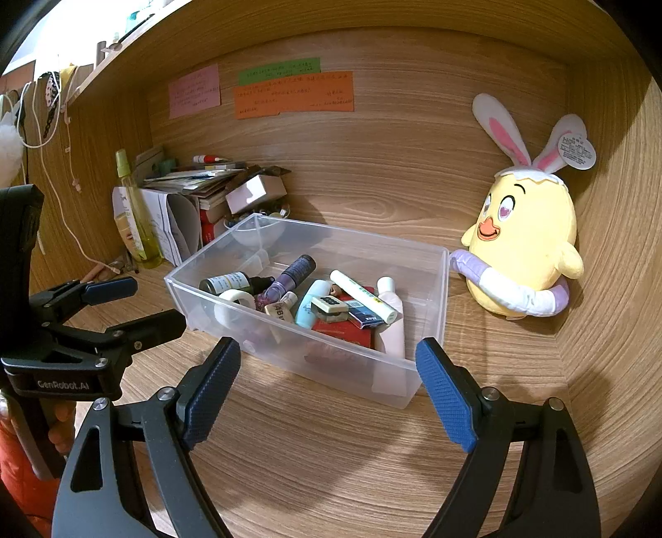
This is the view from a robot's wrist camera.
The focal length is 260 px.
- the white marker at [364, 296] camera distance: 27cm.
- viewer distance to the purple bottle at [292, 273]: 31cm.
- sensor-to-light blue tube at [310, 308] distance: 27cm.
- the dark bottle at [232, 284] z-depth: 26cm.
